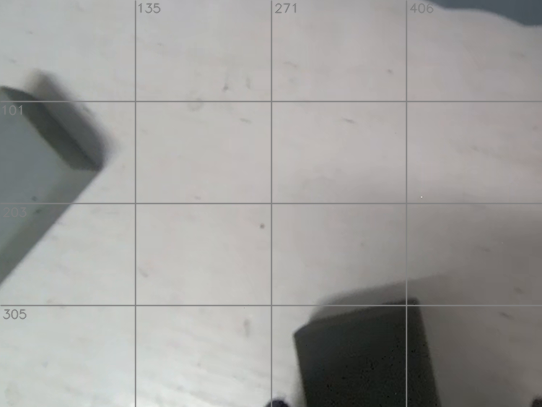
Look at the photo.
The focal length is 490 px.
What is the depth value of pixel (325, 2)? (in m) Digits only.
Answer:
0.102
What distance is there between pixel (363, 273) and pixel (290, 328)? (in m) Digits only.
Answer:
0.019
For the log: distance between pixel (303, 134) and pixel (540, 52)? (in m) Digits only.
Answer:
0.052
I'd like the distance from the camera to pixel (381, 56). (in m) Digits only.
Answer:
0.099
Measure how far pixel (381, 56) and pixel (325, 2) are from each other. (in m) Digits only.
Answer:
0.017
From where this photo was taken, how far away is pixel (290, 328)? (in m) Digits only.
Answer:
0.107
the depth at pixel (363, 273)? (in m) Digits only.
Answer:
0.102
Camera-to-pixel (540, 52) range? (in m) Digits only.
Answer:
0.088
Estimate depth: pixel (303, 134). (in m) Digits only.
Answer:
0.105
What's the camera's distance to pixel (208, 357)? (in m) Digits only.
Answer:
0.113
